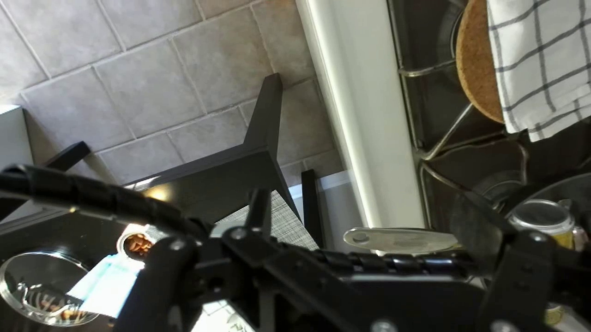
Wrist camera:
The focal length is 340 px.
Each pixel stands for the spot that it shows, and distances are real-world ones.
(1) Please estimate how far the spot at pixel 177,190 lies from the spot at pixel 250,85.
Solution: 74.9 centimeters.
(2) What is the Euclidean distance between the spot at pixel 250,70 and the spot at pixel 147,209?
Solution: 117.9 centimeters.
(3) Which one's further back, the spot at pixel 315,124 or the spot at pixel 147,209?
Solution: The spot at pixel 315,124.
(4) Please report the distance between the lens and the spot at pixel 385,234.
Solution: 31.8 centimeters.
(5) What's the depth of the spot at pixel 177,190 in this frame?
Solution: 61.7 centimeters.
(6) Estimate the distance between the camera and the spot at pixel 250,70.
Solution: 124.9 centimeters.
